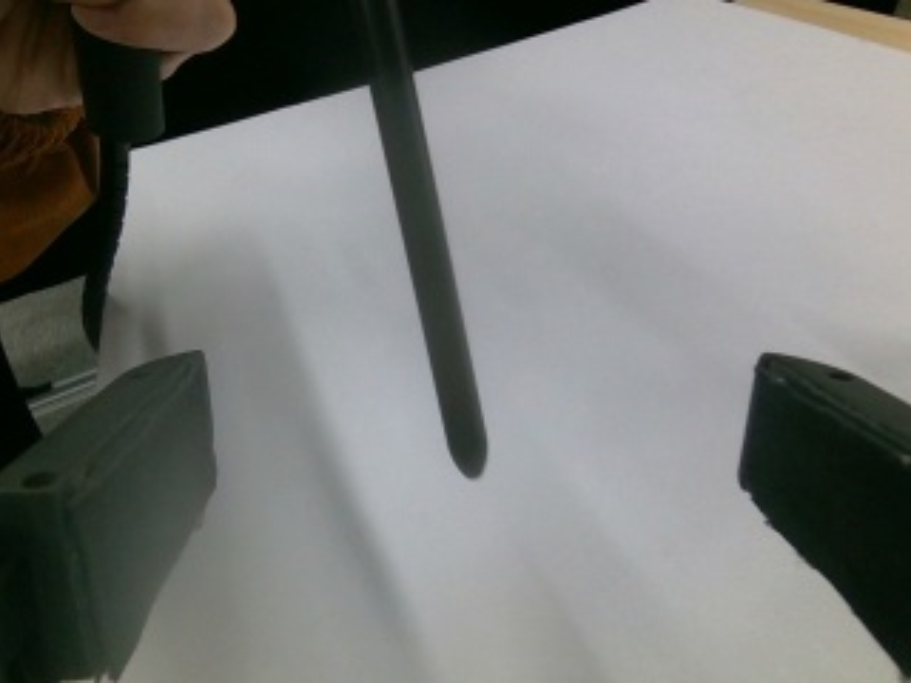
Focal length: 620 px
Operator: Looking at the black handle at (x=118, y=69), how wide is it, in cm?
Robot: 2.2 cm
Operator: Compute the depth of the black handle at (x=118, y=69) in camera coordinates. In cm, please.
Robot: 17.8 cm
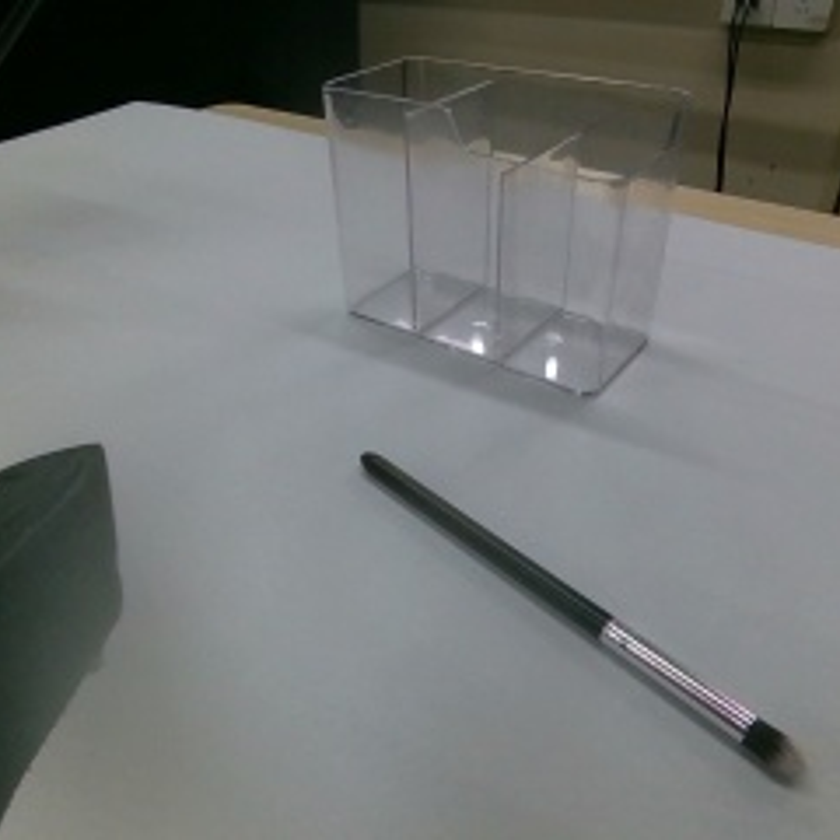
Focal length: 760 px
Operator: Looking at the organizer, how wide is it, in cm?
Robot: 13.1 cm
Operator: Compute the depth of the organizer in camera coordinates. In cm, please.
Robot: 25.9 cm
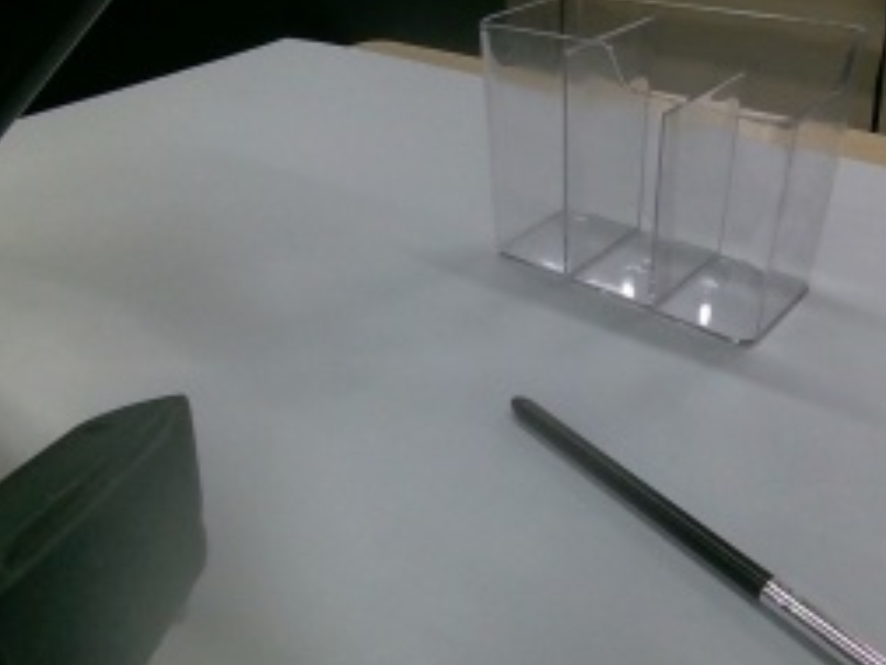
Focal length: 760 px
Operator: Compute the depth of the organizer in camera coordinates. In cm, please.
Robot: 25.2 cm
